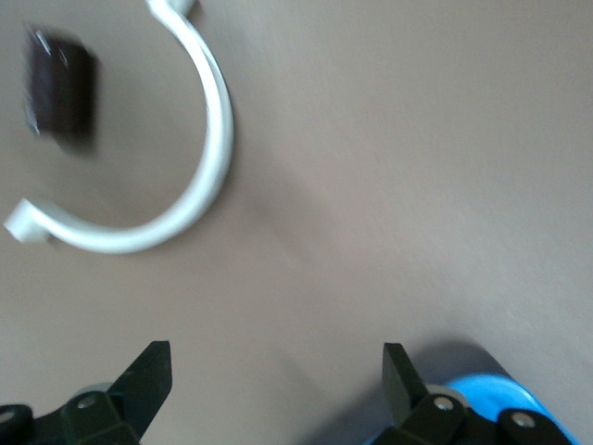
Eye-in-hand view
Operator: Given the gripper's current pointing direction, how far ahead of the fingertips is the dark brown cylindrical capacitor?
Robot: 6.7 cm
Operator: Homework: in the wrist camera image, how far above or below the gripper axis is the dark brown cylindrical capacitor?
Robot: 15.3 cm up
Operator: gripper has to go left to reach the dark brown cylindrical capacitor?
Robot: yes
